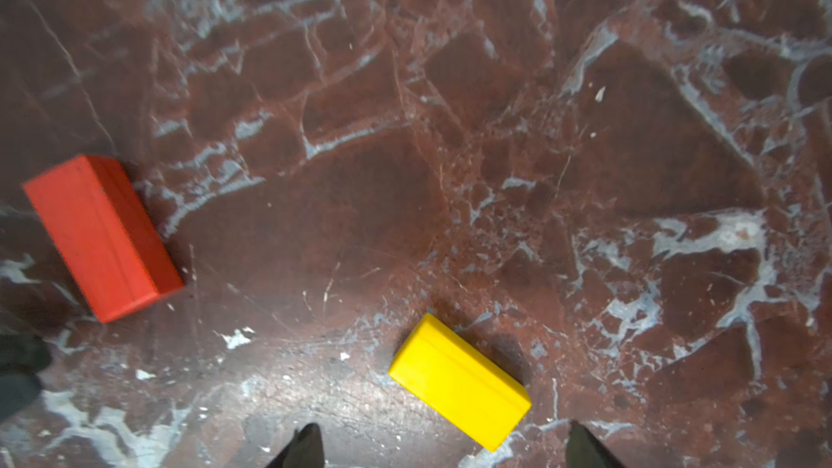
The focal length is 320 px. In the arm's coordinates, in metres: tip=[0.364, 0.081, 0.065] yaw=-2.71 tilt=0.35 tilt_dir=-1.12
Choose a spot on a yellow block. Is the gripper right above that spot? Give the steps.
Yellow block: at (438, 366)
Going straight down, the gripper lands at: (445, 366)
Offset right in the picture ~ -0.003 m
Offset up in the picture ~ -0.001 m
Picture right, in the arm's axes = (cos(yaw), sin(yaw)) = (cos(-2.71), sin(-2.71)) = (-0.908, -0.418)
Picture up, in the arm's axes = (-sin(yaw), cos(yaw)) = (0.418, -0.908)
Move = offset right * picture right + offset up * picture up = -0.003 * (-0.908, -0.418) + (-0.001) * (0.418, -0.908) = (0.002, 0.002) m
Goal = tip + move = (0.364, 0.081) + (0.002, 0.002) = (0.366, 0.083) m
Distance to move = sqrt(0.002**2 + 0.002**2) = 0.003 m
Lined up (within 0.02 m)? 0.003 < 0.02, so yes
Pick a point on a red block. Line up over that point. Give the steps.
Red block: at (83, 197)
Going straight down, the gripper lands at: (445, 366)
Offset right in the picture ~ -0.149 m
Offset up in the picture ~ 0.066 m
Picture right, in the arm's axes = (cos(yaw), sin(yaw)) = (cos(-2.71), sin(-2.71)) = (-0.908, -0.418)
Picture up, in the arm's axes = (-sin(yaw), cos(yaw)) = (0.418, -0.908)
Move = offset right * picture right + offset up * picture up = -0.149 * (-0.908, -0.418) + 0.066 * (0.418, -0.908) = (0.163, 0.002) m
Goal = tip + move = (0.364, 0.081) + (0.163, 0.002) = (0.527, 0.083) m
Distance to move = sqrt(0.163**2 + 0.002**2) = 0.163 m
Lined up before the move (within 0.02 m)? 0.163 >= 0.02, so no
